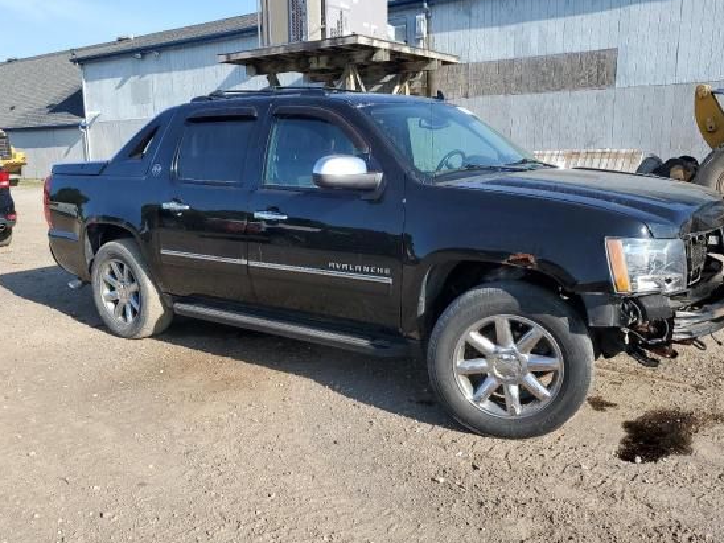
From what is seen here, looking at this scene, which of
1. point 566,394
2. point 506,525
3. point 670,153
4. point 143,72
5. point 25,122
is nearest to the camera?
point 506,525

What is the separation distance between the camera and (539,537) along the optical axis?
2.78m

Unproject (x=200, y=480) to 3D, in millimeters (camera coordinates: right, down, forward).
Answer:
(-790, 1019, 3353)

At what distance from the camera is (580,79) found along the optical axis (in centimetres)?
1603

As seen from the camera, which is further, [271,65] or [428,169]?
[271,65]

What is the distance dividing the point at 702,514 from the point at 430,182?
6.83ft

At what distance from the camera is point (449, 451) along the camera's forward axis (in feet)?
11.6

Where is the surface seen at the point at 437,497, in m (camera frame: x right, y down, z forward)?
(0.35, 1.03, 3.11)

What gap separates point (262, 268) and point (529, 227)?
6.12ft

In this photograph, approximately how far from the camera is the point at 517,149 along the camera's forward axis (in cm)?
486

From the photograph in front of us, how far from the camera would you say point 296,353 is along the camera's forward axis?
5.22 metres

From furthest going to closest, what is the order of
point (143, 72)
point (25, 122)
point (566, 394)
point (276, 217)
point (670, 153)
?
1. point (25, 122)
2. point (143, 72)
3. point (670, 153)
4. point (276, 217)
5. point (566, 394)

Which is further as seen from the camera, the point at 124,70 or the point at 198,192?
the point at 124,70

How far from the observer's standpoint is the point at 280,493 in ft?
10.5

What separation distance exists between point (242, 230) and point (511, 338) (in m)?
1.96

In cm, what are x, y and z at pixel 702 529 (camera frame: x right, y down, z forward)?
(139, 105, 277)

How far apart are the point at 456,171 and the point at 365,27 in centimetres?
1385

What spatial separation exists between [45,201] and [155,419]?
3185mm

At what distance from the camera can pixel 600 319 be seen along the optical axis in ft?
10.8

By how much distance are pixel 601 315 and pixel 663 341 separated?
374mm

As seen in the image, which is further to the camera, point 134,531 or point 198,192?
point 198,192

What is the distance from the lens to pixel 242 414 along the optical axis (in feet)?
13.5

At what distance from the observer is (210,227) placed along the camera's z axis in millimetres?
4759
